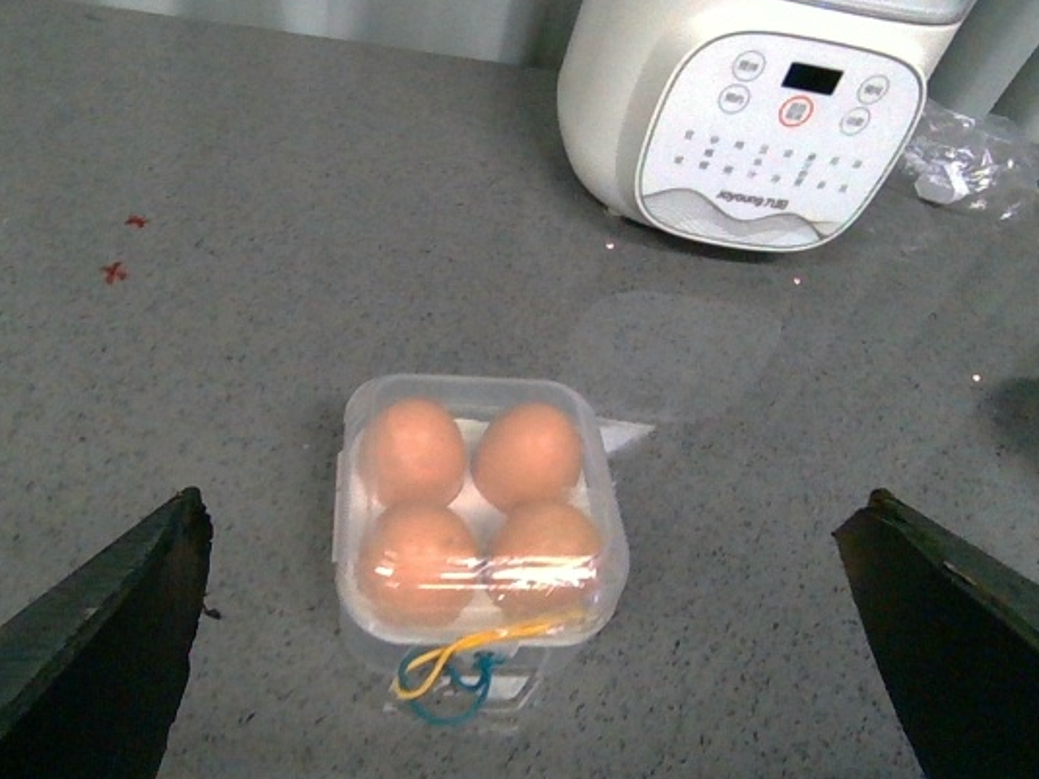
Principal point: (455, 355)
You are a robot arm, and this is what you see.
Tell me the coordinates of the egg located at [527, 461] in the camera's frame of reference, where the axes are x right, y down, z forward, in centimetres.
[2.7, 3.9, 28.9]
